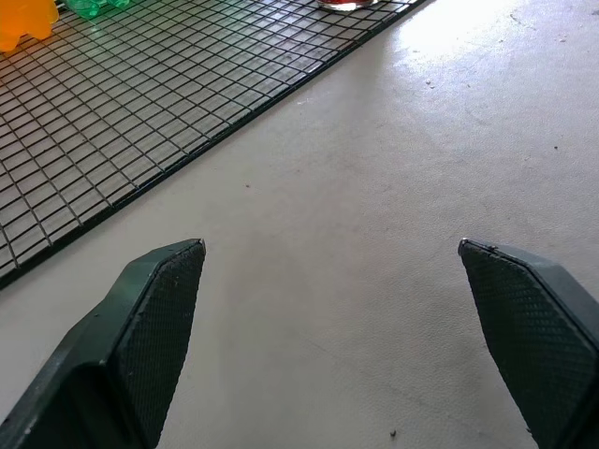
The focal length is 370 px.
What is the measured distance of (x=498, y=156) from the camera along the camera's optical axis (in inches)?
5.58

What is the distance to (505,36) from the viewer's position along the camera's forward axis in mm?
188

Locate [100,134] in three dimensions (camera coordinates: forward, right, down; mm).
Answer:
(174, -94, -42)

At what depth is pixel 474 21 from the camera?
0.199 m

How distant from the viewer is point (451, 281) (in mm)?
111

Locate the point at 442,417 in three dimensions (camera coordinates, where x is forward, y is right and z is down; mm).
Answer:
(87, 34, 47)

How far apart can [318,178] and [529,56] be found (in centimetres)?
12.4

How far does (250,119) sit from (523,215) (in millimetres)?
116

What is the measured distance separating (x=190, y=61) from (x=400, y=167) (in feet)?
0.446

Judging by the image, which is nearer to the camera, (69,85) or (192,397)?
(192,397)

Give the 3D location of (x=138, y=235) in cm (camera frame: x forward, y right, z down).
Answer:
(13.6, -5.9, 0.4)

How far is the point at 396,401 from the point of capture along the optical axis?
0.301 ft

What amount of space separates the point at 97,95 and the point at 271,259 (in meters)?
0.146

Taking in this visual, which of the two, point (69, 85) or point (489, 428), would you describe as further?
point (69, 85)

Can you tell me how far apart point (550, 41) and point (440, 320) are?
0.163m

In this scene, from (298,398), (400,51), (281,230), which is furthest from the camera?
(400,51)

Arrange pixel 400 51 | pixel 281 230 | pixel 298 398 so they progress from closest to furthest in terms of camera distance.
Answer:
pixel 298 398 → pixel 281 230 → pixel 400 51

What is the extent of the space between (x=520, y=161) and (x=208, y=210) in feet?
0.393

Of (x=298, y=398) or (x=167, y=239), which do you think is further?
(x=167, y=239)

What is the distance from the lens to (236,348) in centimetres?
10.5

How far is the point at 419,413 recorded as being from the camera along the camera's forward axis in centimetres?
8.9

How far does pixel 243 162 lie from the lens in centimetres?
15.4

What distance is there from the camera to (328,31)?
20.6 cm
